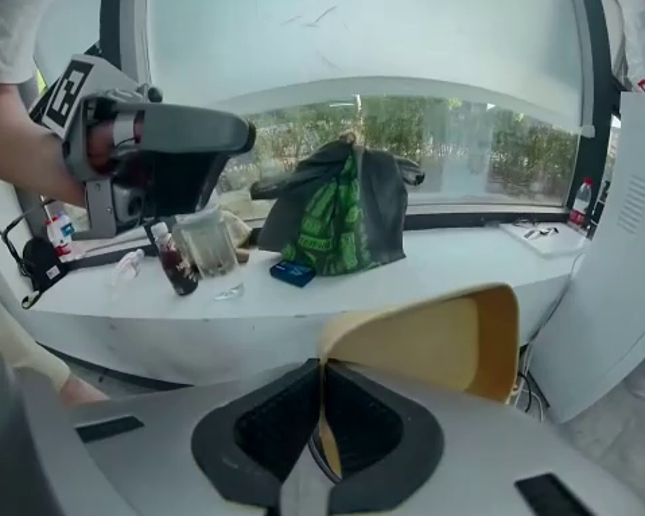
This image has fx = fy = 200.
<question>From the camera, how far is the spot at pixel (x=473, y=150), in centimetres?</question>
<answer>56.3</answer>
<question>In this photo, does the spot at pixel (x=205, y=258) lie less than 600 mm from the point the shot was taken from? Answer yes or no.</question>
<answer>Yes.</answer>
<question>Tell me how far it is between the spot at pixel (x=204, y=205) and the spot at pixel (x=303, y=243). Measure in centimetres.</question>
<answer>23.9</answer>
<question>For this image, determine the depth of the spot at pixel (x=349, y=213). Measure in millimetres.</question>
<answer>366</answer>
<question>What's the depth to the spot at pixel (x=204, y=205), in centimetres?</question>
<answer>17.6</answer>
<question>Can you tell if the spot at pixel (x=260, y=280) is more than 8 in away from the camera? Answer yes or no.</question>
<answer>Yes.</answer>
